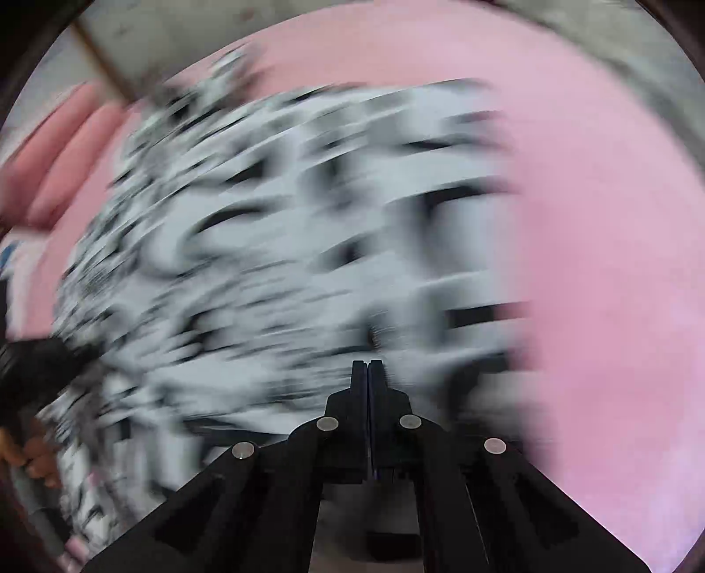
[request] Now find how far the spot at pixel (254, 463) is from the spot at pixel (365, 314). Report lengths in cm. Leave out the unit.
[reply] 9.2
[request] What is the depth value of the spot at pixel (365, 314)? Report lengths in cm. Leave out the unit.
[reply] 13.8
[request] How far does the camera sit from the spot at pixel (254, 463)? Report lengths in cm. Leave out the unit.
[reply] 6.1
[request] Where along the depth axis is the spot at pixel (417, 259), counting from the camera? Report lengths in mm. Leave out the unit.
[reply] 140
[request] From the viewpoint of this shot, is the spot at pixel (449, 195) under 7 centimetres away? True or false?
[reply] False
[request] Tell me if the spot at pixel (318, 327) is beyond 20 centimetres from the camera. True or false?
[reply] False
